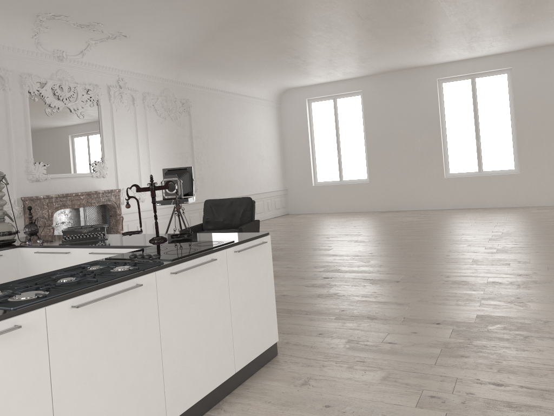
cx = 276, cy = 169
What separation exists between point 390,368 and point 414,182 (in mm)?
10401

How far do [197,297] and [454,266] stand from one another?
4117 millimetres

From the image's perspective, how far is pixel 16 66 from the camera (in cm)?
716

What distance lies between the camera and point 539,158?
1160 centimetres

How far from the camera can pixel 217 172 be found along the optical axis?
1159 cm

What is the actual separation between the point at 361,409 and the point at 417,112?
11208 mm

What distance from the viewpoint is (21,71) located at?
7221mm

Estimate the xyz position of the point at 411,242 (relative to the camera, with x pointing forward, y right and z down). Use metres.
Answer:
(7.78, 2.19, 1.19)

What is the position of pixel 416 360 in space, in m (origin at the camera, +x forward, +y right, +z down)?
(3.17, 0.93, 1.26)

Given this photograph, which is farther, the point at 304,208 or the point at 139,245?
the point at 304,208

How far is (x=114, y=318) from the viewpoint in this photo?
2139 mm

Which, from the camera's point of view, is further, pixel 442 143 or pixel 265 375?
pixel 442 143

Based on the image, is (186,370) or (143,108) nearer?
(186,370)

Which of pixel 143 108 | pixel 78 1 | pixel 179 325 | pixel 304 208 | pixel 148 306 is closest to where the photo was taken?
pixel 148 306

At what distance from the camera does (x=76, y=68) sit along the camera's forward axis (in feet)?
26.6

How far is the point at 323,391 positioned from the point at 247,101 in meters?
10.8

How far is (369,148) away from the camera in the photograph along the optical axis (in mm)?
13547

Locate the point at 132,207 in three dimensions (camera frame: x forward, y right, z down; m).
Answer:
(9.03, -2.73, 0.72)

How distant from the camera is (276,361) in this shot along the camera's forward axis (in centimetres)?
334

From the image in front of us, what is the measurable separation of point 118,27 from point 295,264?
15.2 ft

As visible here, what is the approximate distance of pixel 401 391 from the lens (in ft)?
9.06

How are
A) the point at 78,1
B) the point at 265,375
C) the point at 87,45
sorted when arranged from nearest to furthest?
the point at 265,375 → the point at 78,1 → the point at 87,45

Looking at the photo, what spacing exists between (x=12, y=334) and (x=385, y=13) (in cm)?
755
